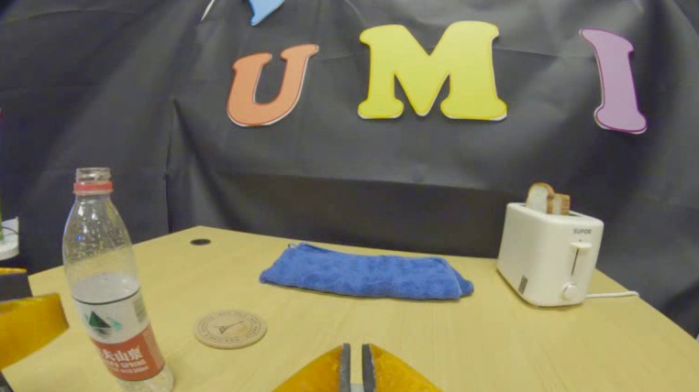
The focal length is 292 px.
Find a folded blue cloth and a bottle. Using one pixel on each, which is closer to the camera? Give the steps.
Folded blue cloth: at (366, 273), depth ≈ 48.7 cm
Bottle: at (116, 294), depth ≈ 14.7 cm
Depths: 14.7 < 48.7
Closer to the camera: bottle
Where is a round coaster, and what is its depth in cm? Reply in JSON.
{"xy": [230, 329], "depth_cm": 30.8}
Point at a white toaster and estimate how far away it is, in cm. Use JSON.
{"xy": [548, 252], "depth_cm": 37.1}
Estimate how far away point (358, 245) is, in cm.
73.7
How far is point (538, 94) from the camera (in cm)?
50.0
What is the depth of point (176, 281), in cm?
42.7
